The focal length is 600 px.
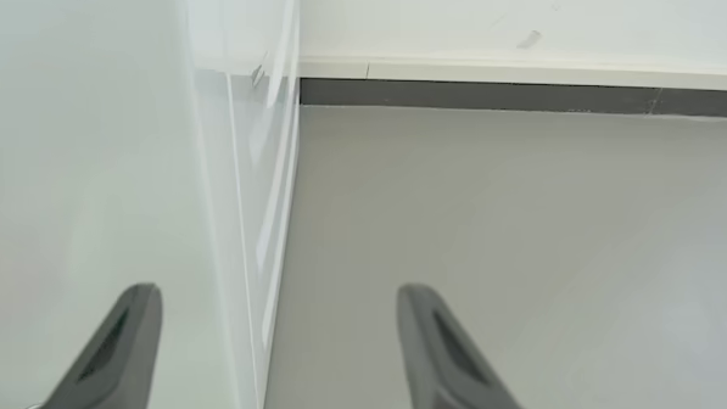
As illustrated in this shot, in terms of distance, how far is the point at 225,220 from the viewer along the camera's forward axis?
0.954ft

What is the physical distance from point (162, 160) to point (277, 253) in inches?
14.14

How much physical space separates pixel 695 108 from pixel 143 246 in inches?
34.91

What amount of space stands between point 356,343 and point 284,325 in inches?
3.08

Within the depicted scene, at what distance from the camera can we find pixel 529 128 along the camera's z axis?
3.006ft

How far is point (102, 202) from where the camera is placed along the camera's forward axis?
255 mm

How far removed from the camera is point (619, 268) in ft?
2.394

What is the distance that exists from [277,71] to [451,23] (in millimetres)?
409

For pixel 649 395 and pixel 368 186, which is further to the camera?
pixel 368 186

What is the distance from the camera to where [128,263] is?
283mm

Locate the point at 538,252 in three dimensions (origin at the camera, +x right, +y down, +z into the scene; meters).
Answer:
(0.201, 0.057, 0.737)

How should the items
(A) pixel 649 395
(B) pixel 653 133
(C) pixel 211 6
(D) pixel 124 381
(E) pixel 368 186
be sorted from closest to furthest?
(D) pixel 124 381 < (C) pixel 211 6 < (A) pixel 649 395 < (E) pixel 368 186 < (B) pixel 653 133

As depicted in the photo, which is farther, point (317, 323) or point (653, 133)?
point (653, 133)

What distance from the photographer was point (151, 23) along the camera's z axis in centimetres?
20.2

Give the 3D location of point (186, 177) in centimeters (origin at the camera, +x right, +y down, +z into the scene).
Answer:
(-7.4, -1.2, 24.7)

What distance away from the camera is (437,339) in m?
0.099

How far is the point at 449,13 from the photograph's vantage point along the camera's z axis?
2.785 ft

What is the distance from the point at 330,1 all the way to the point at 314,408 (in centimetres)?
54.7

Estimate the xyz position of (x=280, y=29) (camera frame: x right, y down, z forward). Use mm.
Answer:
(-76, -155, 547)

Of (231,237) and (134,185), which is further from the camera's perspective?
(231,237)

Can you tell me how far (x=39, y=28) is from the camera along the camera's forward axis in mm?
201

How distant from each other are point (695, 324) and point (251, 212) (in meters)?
0.530

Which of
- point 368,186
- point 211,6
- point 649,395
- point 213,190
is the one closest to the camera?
point 211,6
